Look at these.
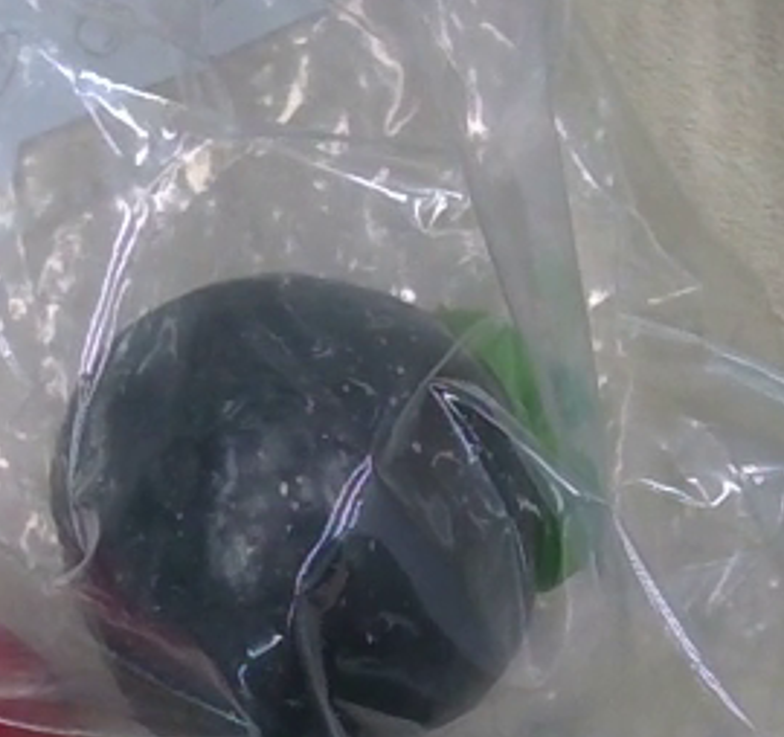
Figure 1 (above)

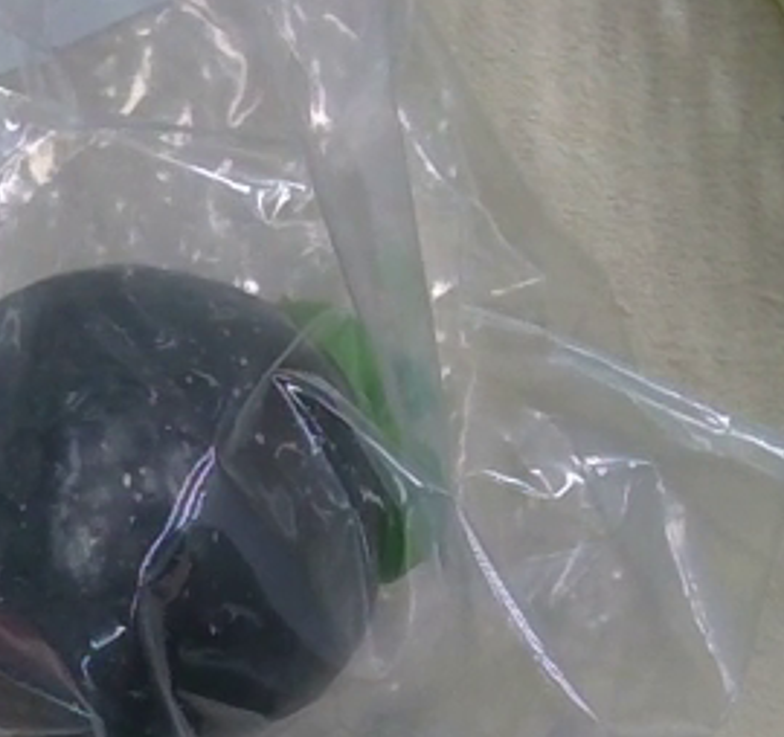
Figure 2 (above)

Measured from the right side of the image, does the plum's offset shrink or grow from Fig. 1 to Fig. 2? grow
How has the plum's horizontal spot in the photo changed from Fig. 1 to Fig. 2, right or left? left
